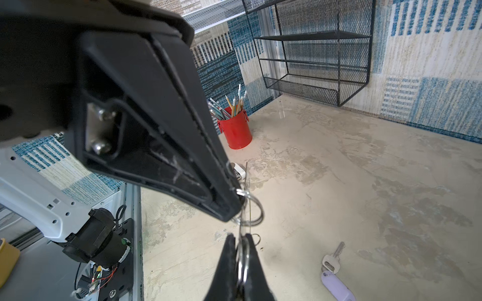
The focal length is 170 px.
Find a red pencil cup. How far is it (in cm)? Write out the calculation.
Position in the image: (235, 128)
Edge pixels: (231, 117), (243, 147)
Size in the image = √((243 − 231)² + (147 − 117)²) = 32 px
Real size ≈ 10.9 cm
Distance from the camera = focal length × real size ÷ size in the image = 170 × 10.9 ÷ 32 = 57.9 cm
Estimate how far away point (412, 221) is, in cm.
28.5
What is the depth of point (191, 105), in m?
0.07
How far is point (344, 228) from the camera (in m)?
0.31
